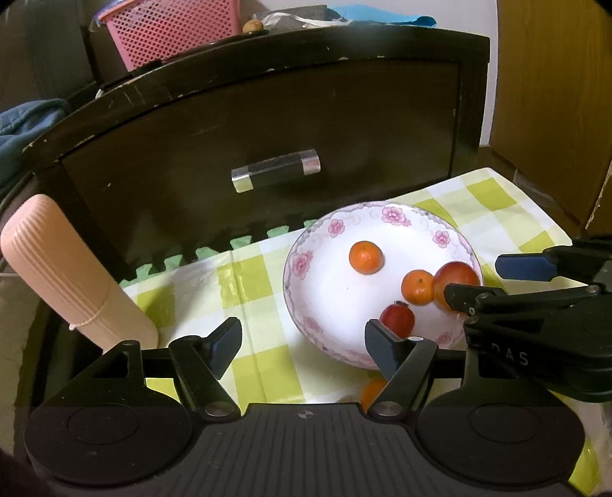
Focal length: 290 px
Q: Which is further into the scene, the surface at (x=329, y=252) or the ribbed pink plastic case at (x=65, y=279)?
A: My answer is the surface at (x=329, y=252).
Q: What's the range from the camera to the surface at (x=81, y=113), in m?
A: Close to 0.182 metres.
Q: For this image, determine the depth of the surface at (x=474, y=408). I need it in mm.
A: Close to 54 millimetres.
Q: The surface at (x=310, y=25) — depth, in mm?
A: 277 millimetres, roughly.
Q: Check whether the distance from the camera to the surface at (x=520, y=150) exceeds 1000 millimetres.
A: No
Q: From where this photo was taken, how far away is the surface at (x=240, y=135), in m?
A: Somewhere near 0.253 metres.
